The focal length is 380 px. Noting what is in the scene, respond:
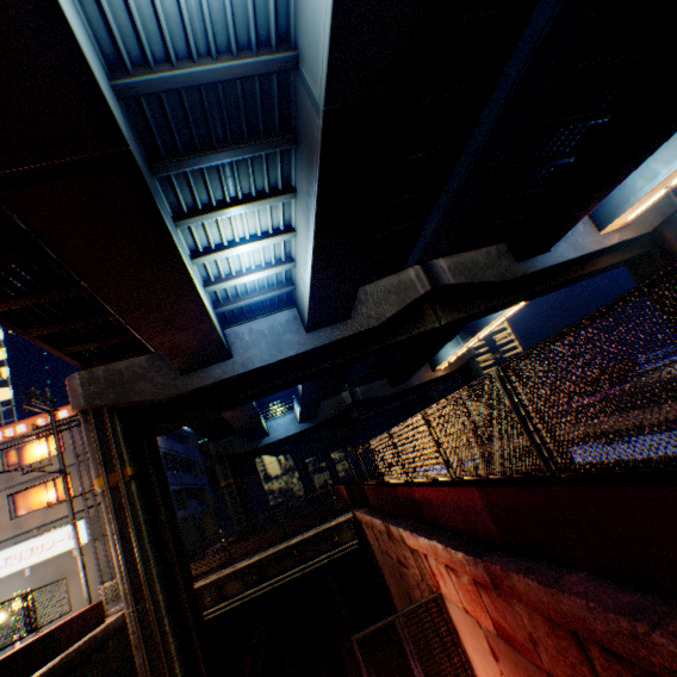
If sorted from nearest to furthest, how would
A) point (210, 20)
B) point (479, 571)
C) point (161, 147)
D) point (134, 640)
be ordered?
1. point (479, 571)
2. point (210, 20)
3. point (161, 147)
4. point (134, 640)

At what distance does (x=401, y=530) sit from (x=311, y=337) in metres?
9.38

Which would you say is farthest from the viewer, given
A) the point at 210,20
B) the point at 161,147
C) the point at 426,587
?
the point at 426,587

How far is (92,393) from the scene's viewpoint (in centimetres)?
1476

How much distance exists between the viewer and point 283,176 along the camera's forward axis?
10312mm

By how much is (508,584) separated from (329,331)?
1297 cm

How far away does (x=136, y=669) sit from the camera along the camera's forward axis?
1393 cm

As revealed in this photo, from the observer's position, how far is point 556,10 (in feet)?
34.1

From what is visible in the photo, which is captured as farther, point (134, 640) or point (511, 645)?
point (134, 640)

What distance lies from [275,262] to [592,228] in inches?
692

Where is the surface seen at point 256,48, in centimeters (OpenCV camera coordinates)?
(-148, -522, 709)

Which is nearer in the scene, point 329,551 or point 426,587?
point 426,587

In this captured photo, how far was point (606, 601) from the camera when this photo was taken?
3.08 meters

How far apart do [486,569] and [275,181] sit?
32.0ft

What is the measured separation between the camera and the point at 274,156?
960 cm

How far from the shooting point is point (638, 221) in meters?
21.2

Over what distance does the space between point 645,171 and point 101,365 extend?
25.1m

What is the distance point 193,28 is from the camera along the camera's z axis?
6548mm

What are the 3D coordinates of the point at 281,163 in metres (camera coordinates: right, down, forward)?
(-1.45, -4.43, 9.90)

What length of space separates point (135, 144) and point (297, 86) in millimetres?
3346

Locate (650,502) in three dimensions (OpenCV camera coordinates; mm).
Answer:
(2278, 1203, 2752)

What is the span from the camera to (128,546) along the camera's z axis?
13566 millimetres

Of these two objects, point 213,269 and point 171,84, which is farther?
point 213,269
